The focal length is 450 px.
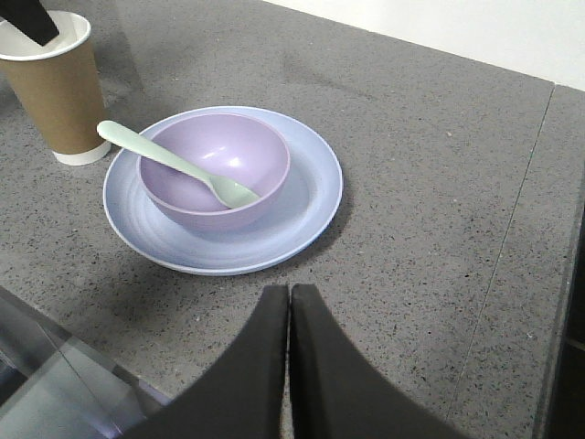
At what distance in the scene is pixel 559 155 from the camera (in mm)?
505

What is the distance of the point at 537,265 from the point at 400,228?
11.9 centimetres

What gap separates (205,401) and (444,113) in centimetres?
54.5

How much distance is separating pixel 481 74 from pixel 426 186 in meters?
0.254

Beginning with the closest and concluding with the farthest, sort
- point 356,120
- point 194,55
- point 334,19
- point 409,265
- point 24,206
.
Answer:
point 409,265, point 24,206, point 356,120, point 194,55, point 334,19

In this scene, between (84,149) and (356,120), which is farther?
(356,120)

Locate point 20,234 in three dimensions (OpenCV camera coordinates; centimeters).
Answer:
(-23.8, 2.8, 40.7)

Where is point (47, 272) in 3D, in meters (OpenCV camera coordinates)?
(-0.201, 0.057, 0.381)

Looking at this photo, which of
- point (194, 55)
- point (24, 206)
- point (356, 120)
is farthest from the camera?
point (194, 55)

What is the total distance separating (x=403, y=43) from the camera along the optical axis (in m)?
0.676

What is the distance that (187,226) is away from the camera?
0.371 metres

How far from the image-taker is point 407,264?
0.393 meters

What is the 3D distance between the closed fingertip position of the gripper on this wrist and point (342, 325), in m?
0.243

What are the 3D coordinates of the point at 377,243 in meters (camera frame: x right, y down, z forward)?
(0.079, 0.036, 0.408)

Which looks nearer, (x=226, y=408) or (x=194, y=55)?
(x=226, y=408)

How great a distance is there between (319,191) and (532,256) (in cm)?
19.8

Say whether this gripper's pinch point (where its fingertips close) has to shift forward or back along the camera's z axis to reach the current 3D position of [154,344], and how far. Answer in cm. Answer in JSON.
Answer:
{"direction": "forward", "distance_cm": 21.8}

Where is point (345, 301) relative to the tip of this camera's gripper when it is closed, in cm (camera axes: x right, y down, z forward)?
(4.5, 4.9, 24.5)

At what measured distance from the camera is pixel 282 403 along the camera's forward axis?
0.093 m

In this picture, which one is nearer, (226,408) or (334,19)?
(226,408)

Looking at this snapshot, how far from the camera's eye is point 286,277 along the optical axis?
0.380m

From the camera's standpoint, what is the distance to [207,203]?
1.413 feet

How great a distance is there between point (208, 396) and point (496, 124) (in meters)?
0.552

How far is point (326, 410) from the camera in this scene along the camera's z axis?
6.5cm

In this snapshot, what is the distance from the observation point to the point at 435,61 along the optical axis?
64.0cm

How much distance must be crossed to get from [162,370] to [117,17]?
579mm

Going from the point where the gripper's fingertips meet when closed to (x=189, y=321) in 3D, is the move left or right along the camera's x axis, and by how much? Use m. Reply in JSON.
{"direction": "left", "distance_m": 0.077}
